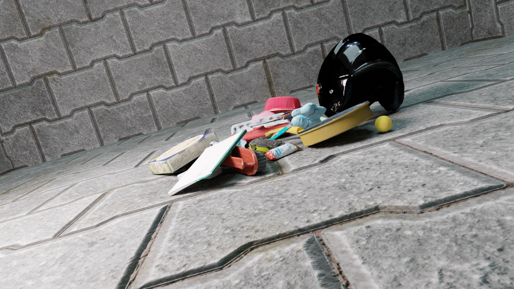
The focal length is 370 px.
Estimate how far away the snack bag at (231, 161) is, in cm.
103.3
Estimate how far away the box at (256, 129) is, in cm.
123.6
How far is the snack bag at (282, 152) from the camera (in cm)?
94.4
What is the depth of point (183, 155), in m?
1.130
